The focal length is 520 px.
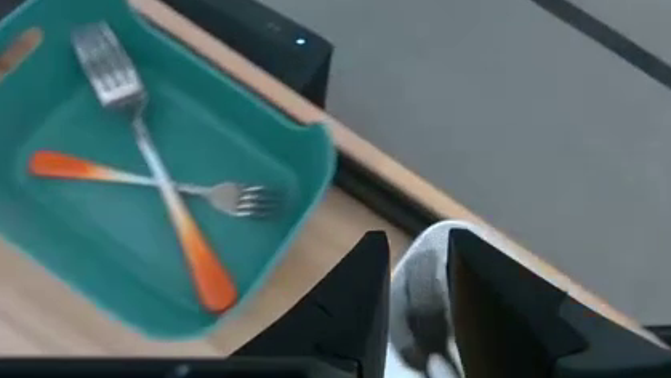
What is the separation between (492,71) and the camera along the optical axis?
4.516ft

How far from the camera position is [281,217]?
35.6 centimetres

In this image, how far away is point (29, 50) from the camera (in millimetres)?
322

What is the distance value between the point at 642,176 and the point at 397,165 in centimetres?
122.5

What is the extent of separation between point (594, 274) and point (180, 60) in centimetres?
120.3

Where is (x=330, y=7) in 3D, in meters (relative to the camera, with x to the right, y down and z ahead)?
(-0.011, -0.495, 1.391)

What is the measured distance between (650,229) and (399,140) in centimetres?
69.2

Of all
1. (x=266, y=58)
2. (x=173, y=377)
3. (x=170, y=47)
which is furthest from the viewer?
(x=266, y=58)

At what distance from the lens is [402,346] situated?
339 millimetres

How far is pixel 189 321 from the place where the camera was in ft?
1.056

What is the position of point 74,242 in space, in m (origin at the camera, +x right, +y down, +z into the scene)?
(-0.161, 0.033, 0.336)

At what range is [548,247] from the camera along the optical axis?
4.117 feet

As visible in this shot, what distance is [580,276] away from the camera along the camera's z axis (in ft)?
4.071

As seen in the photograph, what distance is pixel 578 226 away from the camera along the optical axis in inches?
50.20

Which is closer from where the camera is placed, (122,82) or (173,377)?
(173,377)

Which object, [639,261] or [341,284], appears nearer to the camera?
[341,284]

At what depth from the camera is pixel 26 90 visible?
1.103 feet

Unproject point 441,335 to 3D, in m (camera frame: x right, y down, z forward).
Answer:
(0.069, 0.095, 0.339)

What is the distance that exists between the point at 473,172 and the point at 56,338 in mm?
1098

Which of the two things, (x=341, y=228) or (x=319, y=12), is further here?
(x=319, y=12)

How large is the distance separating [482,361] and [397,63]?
1.334m

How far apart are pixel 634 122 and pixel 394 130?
682 mm

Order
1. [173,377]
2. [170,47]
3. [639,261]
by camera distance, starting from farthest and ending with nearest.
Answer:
[639,261] > [170,47] > [173,377]
